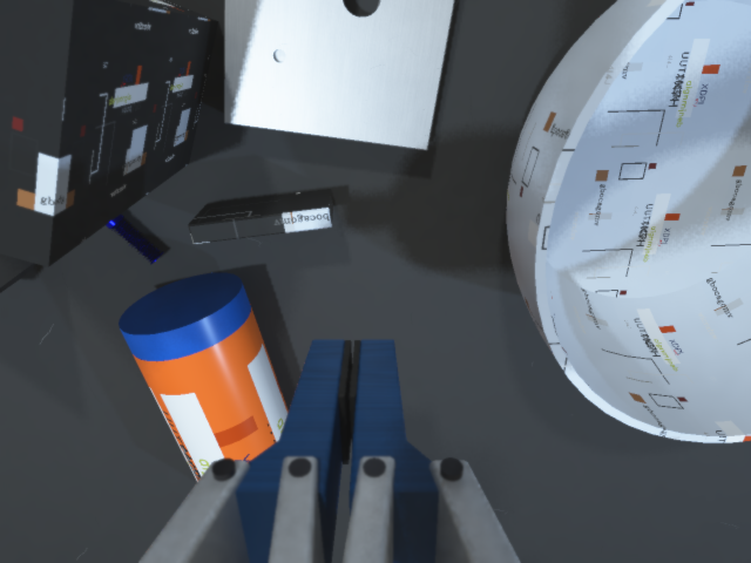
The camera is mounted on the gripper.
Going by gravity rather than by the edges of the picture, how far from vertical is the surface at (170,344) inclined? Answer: 87°
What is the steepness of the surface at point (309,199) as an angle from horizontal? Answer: 90°
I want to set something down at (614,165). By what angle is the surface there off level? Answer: 0°
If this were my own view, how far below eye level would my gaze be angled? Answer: 64°
